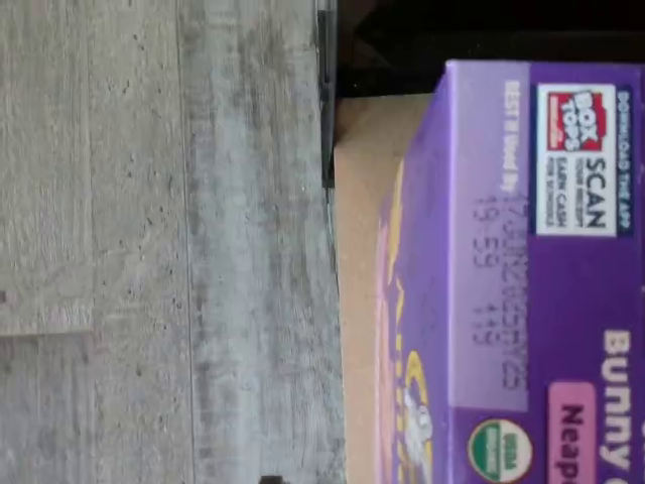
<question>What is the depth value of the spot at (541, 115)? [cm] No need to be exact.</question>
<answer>I'd estimate 10 centimeters.</answer>
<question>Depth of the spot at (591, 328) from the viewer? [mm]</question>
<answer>Approximately 97 millimeters.</answer>
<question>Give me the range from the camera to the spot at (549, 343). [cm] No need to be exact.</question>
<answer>Depth: 10 centimeters.</answer>
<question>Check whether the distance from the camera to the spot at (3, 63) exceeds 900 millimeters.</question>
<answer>no</answer>
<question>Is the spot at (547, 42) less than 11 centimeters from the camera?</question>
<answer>no</answer>
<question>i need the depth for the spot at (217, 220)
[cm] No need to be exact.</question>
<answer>Approximately 37 centimeters.</answer>
